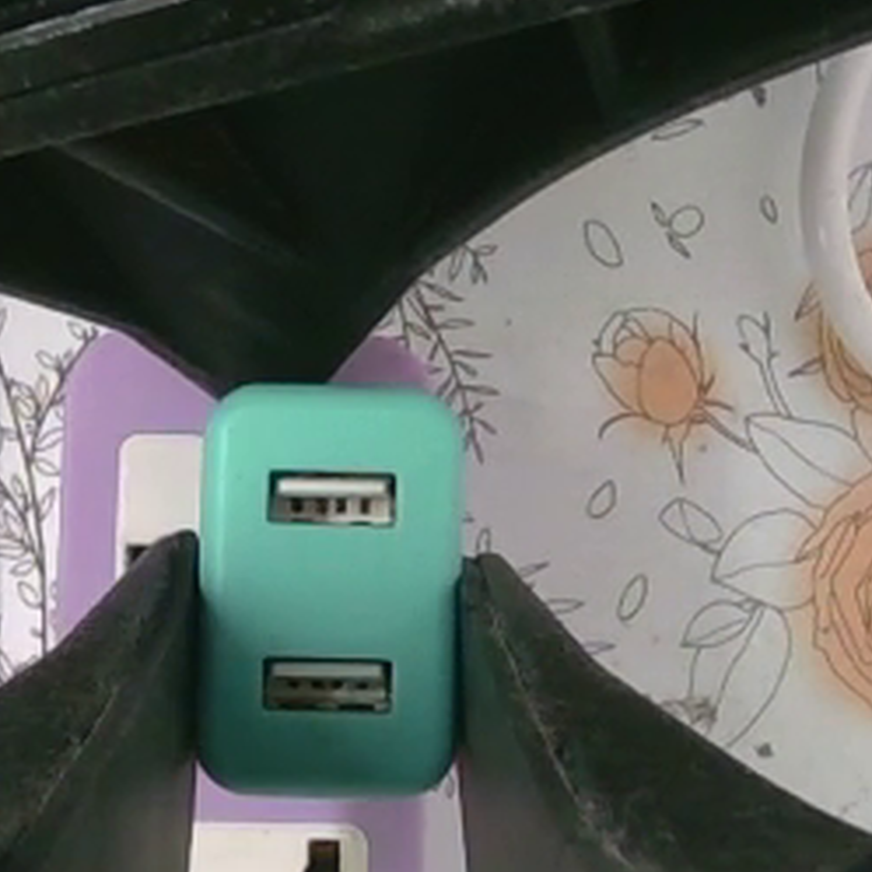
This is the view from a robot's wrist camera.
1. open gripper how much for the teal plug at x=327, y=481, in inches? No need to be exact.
1 inch.
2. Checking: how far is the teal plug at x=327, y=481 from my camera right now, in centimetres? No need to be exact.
13 centimetres.
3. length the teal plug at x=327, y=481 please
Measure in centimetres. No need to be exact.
4 centimetres.
